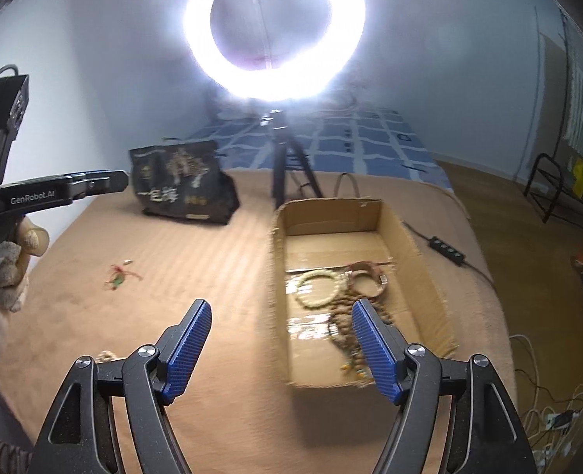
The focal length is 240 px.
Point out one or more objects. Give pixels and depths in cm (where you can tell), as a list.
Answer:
- watch (366,276): 31.4 cm
- cardboard box (420,262): 25.8 cm
- pale bead bracelet (320,287)

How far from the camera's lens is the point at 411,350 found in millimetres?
72

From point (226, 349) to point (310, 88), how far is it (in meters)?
0.34

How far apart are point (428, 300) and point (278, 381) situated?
18.6 centimetres

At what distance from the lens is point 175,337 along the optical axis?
79 mm

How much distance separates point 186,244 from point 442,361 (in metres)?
0.40

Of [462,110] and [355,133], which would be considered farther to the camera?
[462,110]

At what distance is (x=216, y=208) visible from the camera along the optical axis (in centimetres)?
39.9

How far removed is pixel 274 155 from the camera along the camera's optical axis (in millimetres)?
351

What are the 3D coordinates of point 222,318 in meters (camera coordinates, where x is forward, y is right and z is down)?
(0.279, -0.086, 0.101)

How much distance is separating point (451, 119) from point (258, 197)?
4.984 feet

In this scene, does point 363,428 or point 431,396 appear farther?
point 363,428

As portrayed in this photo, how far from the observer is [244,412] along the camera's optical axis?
0.19 meters

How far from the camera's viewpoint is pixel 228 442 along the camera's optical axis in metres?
0.17

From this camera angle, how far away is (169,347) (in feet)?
0.24

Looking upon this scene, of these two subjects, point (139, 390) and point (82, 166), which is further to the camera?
point (82, 166)

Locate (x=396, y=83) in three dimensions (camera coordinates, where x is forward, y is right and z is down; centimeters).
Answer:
(116.8, 66.1, -94.7)

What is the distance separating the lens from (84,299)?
0.29 meters
